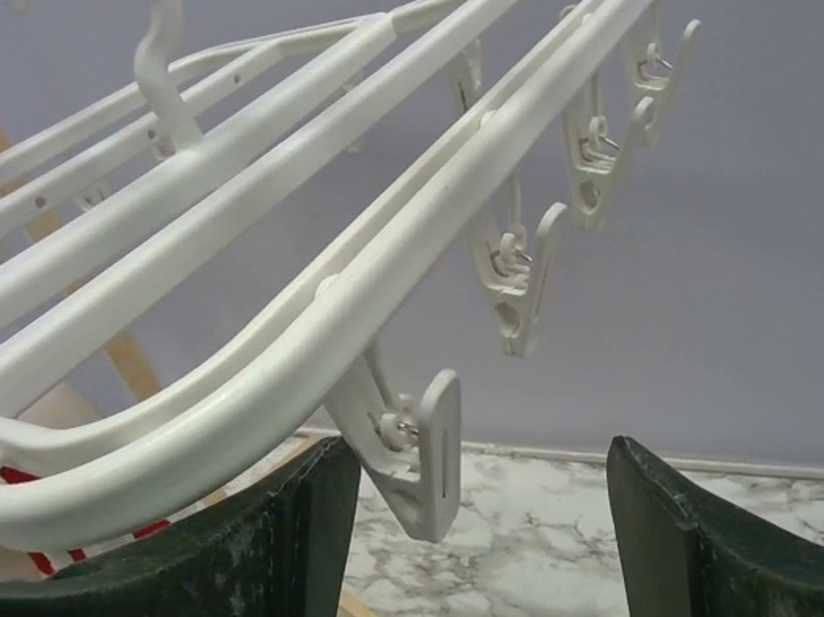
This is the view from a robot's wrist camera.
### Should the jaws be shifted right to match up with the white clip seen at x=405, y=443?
No.

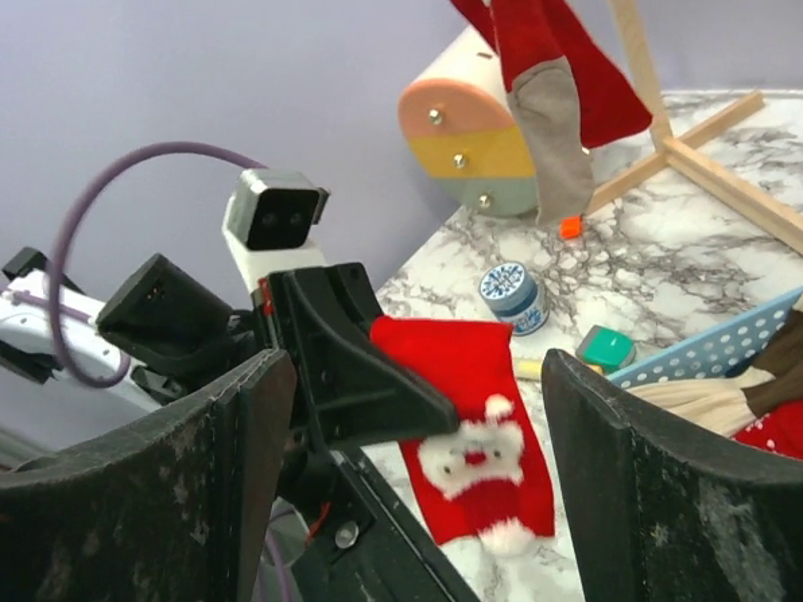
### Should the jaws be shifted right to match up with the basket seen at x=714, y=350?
Yes.

